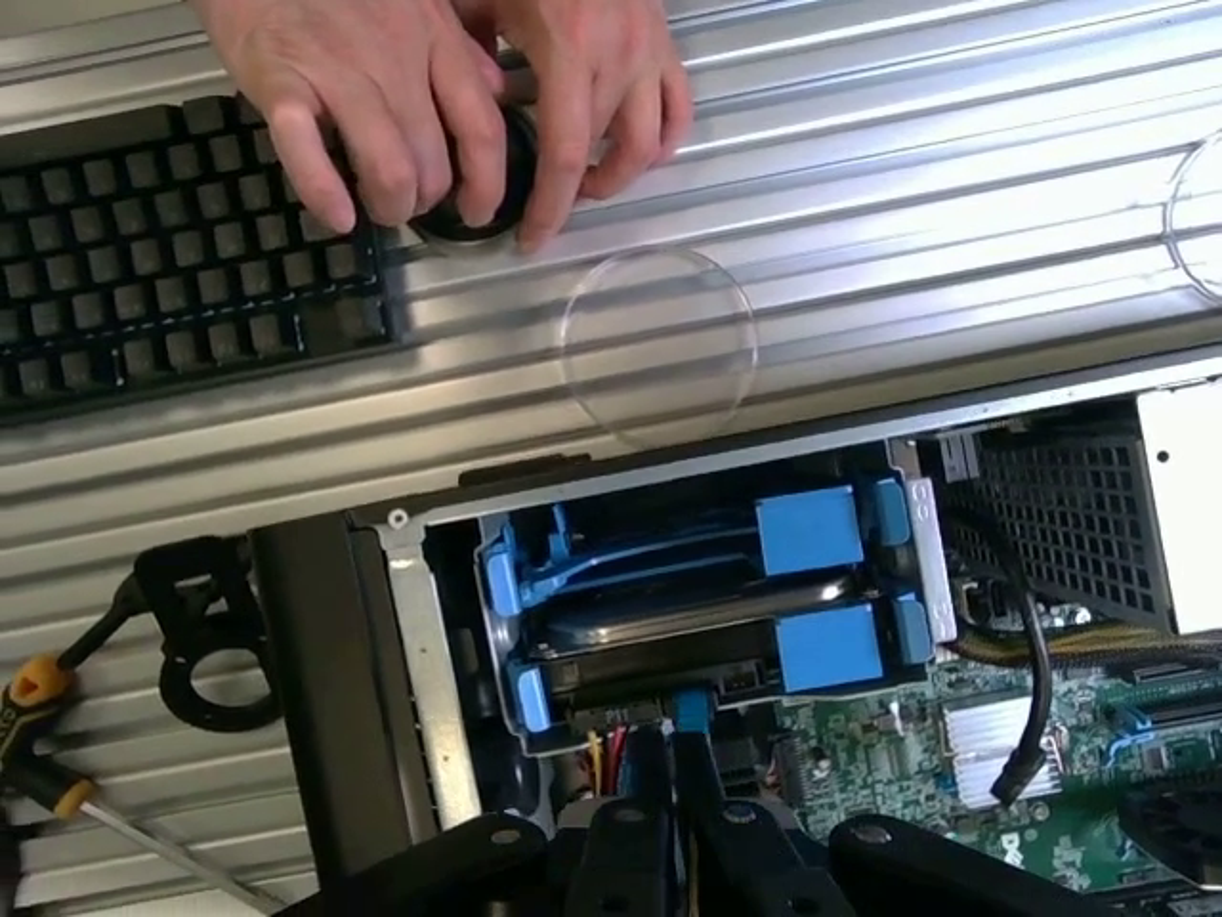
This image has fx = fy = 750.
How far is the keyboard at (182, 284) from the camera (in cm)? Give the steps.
True size ≈ 12.4 cm
Opposite edges: (148, 112), (202, 385)
Apparent size = √((202 − 148)² + (385 − 112)²) = 278 px
Depth = focal length × true size / apparent size = 750 × 12.4 / 278 = 33.5 cm
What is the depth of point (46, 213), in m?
0.337
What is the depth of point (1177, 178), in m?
0.360
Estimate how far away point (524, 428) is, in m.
0.368
